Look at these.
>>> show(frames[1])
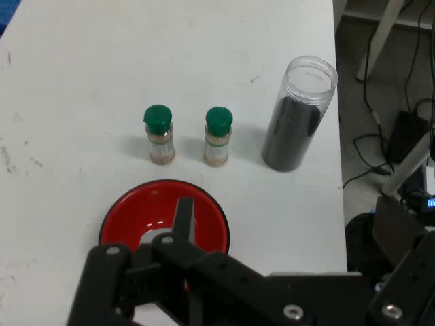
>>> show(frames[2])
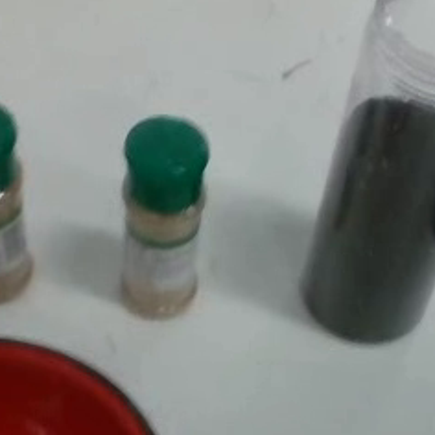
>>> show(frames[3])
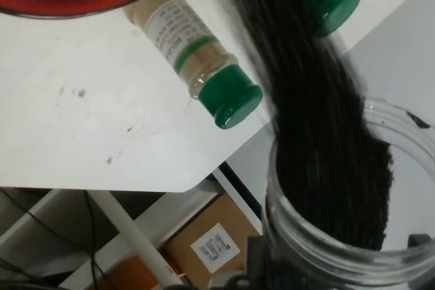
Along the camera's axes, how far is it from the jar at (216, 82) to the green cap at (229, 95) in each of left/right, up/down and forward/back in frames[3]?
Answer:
0.8 cm to the right / 0.8 cm down / 0.2 cm back
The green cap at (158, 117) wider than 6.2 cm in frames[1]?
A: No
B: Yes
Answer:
A: No
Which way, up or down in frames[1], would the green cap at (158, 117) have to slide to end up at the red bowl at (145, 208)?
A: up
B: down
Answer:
B: down
